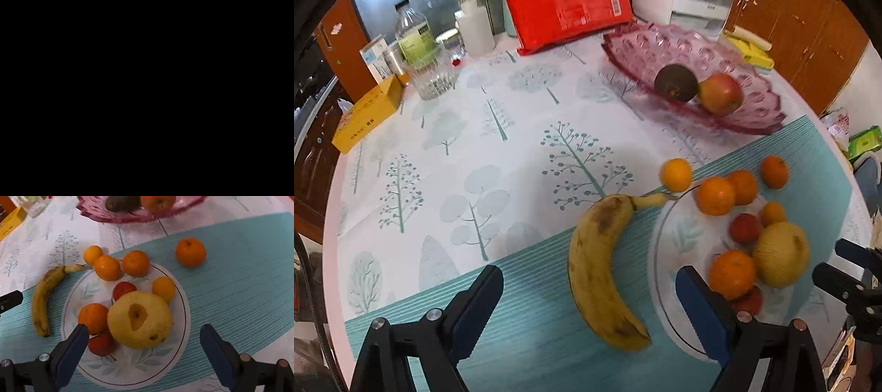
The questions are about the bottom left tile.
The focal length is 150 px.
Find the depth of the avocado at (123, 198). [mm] 256 mm.
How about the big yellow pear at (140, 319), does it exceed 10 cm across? No.
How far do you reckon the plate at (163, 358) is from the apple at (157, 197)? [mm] 253 mm.
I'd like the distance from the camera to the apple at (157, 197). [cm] 23.5 cm.
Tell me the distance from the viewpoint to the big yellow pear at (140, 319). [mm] 156 mm.
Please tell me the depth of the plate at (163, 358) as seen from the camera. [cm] 18.0 cm.
